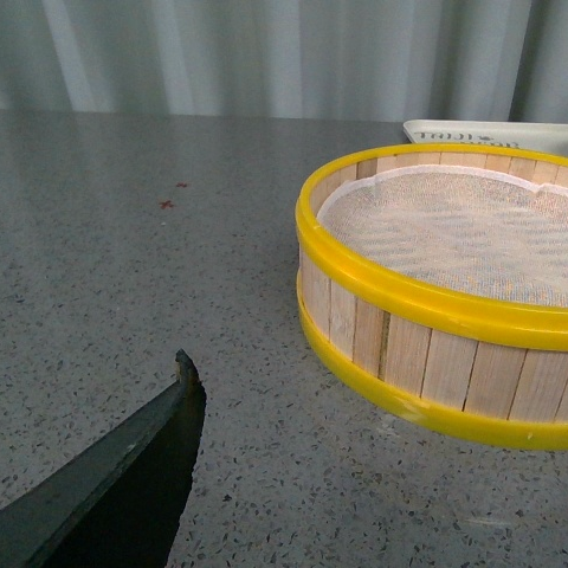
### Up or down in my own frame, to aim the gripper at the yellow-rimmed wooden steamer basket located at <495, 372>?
down

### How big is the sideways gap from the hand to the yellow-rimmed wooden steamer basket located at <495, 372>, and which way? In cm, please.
right by 4.4 centimetres

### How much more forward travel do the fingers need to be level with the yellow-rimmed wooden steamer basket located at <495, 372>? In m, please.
roughly 0.061 metres

